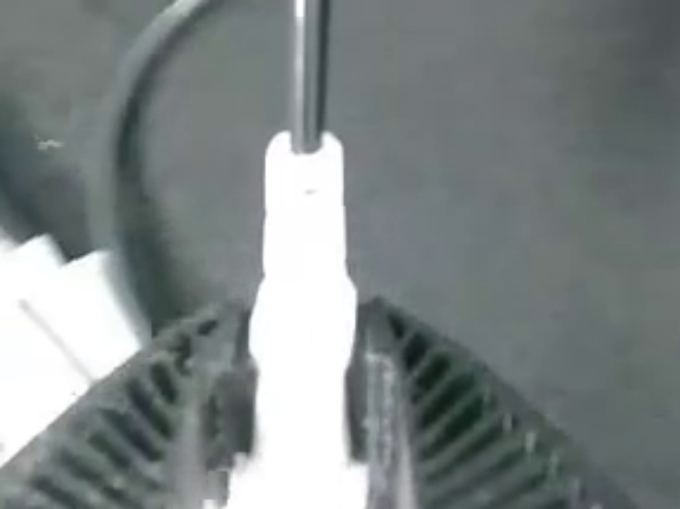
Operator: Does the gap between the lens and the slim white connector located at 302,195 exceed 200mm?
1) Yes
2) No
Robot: 2
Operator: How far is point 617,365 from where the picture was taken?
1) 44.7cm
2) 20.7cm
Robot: 2
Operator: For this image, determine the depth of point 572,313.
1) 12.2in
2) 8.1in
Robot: 2
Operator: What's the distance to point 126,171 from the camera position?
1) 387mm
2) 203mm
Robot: 2
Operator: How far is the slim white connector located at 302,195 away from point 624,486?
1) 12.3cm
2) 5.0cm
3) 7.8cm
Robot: 1
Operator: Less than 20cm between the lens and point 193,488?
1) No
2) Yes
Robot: 2
